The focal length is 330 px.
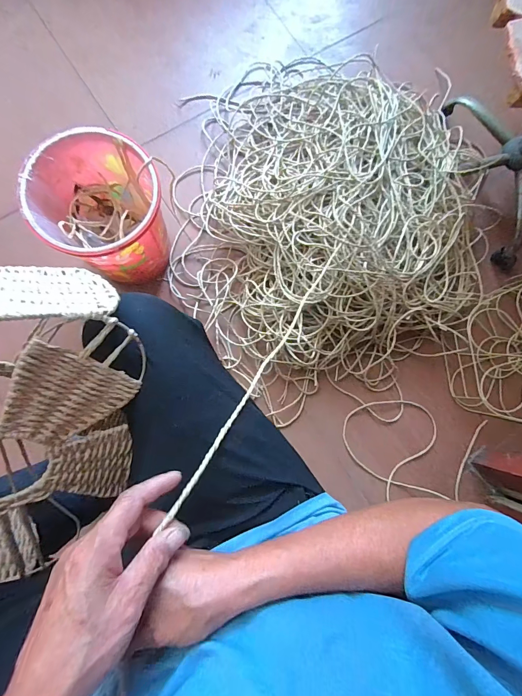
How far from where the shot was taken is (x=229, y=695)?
24.3 centimetres

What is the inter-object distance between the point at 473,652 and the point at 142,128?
1.120m

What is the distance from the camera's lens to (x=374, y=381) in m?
0.866

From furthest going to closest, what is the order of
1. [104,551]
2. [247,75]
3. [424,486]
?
[247,75] > [424,486] > [104,551]

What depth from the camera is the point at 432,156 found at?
2.686 feet

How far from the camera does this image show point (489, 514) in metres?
0.302

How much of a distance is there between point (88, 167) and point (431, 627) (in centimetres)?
85.2

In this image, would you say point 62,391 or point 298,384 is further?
point 298,384

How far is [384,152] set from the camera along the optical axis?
770 mm

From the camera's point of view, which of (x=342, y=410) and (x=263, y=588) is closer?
(x=263, y=588)

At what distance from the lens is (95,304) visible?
12.43 inches

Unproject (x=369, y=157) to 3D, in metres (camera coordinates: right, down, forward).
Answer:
(0.254, -0.447, 0.781)

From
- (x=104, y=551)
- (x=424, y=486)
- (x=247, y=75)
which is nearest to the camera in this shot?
(x=104, y=551)

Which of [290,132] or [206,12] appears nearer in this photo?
[290,132]

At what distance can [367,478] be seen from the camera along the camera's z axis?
0.821m

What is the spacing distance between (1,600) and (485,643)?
468mm

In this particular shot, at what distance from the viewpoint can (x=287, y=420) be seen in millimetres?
826

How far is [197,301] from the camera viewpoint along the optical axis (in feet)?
2.802

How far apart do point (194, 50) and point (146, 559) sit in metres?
1.213

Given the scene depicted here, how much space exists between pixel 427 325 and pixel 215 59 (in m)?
0.937

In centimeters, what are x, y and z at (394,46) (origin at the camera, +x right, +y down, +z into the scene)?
(39.6, -89.4, 98.7)

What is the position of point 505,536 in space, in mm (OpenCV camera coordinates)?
(201, 154, 274)

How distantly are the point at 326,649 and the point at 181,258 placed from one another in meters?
0.802
